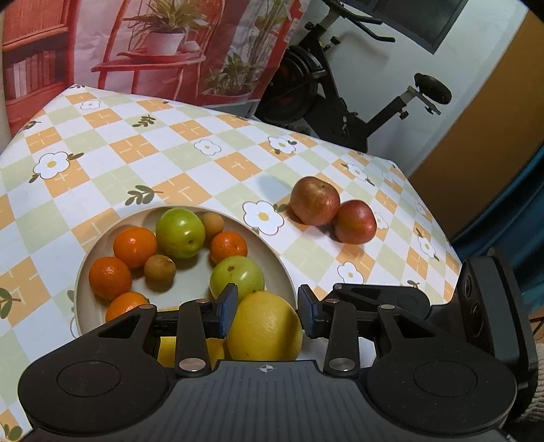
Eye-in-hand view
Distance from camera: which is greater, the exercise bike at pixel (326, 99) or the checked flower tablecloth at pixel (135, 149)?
The exercise bike.
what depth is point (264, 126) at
49.4 cm.
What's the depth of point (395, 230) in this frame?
43.9 cm.
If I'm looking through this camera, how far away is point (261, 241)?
26.2 cm.
